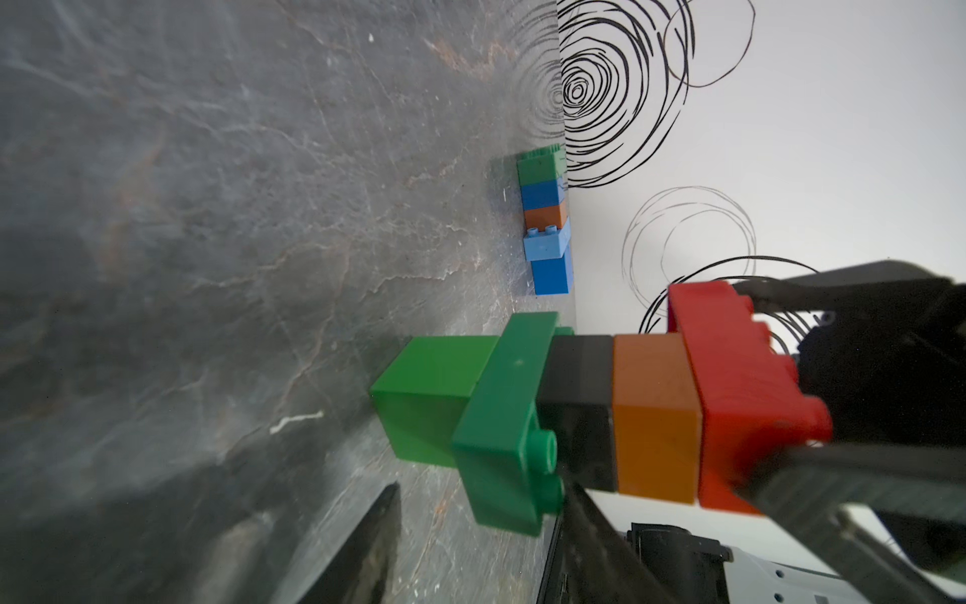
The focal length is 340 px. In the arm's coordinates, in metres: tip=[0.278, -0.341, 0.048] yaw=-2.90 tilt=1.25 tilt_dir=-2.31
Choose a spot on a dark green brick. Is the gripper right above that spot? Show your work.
Dark green brick: at (501, 418)
Going straight down, the gripper lands at: (479, 496)
Error right in the image ≈ -0.006 m, ignoring height (the point only appears right of the landing spot because of the viewpoint)
Error up in the image ≈ 0.022 m
Image right, in the arm's axes = (cos(yaw), sin(yaw)) = (cos(-2.90), sin(-2.90)) = (-0.971, -0.239)
Image up, in the arm's axes = (-sin(yaw), cos(yaw)) = (0.239, -0.971)
Move = error right × image right + error up × image up = -0.006 × (-0.971, -0.239) + 0.022 × (0.239, -0.971) = (0.011, -0.020) m
New position = tip + move = (0.278, -0.341) + (0.011, -0.020) = (0.289, -0.361) m
Length of the move = √(0.011² + (-0.020)²) = 0.023 m
Lined up (within 0.02 m)? 0.023 ≥ 0.02, so no
